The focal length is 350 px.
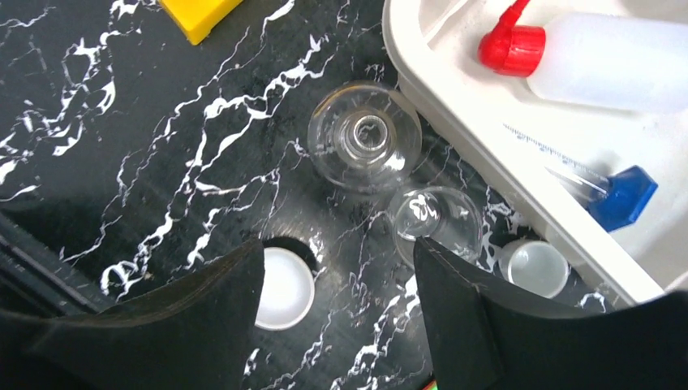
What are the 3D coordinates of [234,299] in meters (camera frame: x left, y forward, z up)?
(0.033, 0.107, -0.031)

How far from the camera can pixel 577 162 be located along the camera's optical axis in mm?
288

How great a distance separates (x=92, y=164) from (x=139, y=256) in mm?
86

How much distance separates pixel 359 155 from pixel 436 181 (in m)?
0.067

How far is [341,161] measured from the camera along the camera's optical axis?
28.8cm

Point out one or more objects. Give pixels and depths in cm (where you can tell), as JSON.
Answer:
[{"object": "white tray", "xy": [438, 122]}, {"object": "bench", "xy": [122, 122], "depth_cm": 28.6}, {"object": "glass flask", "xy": [365, 138]}]

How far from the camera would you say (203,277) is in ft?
0.322

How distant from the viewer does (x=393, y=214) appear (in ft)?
0.964

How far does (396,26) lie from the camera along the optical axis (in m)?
0.139

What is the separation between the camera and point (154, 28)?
27.9 centimetres

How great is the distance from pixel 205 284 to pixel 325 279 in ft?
0.701

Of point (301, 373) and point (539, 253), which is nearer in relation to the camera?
point (539, 253)

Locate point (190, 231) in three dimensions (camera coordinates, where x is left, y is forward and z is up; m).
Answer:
(0.130, 0.296, -0.027)

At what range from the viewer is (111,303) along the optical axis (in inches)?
11.92

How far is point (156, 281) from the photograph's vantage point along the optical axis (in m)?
0.300

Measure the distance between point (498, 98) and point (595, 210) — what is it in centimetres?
11.3

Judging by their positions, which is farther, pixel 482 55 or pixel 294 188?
pixel 294 188
